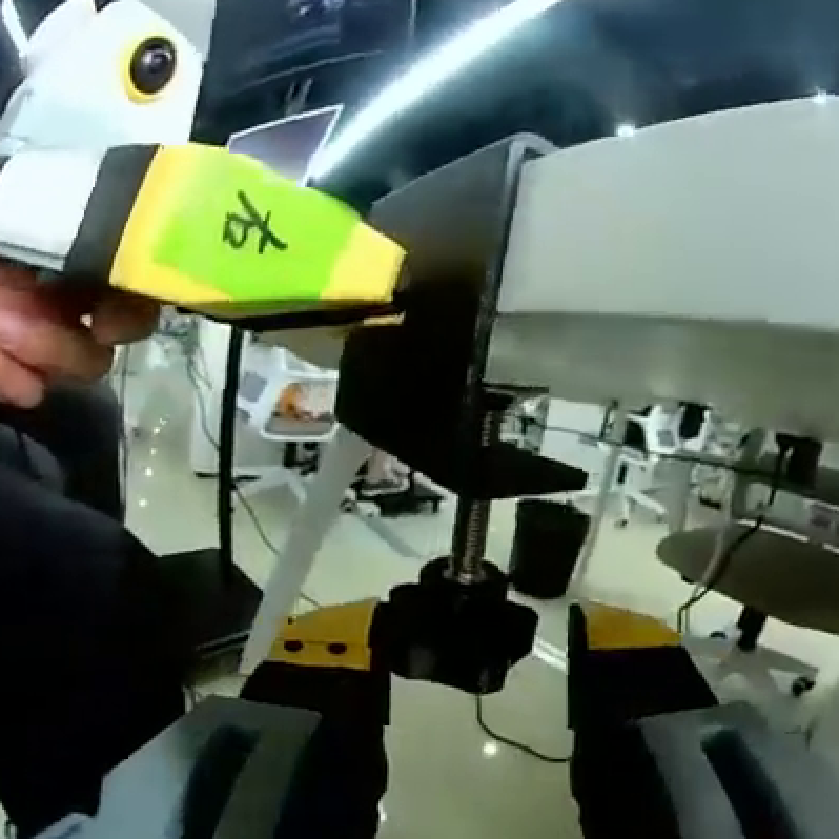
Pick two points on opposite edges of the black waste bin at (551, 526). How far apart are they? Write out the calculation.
Real size ≈ 22.3 cm
Opposite edges: (514, 545), (579, 554)
Size in the image = √((579 - 514)² + (554 - 545)²) = 66 px
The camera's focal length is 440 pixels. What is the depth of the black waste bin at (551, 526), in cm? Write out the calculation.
Depth = focal length · real size / size in the image = 440 · 22.3 / 66 = 148.7 cm
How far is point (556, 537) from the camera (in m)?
1.387
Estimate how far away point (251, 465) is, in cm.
170.3
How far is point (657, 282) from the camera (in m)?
0.043
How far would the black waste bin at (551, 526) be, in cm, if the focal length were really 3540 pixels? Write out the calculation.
Depth = focal length · real size / size in the image = 3540 · 22.3 / 66 = 1196.1 cm
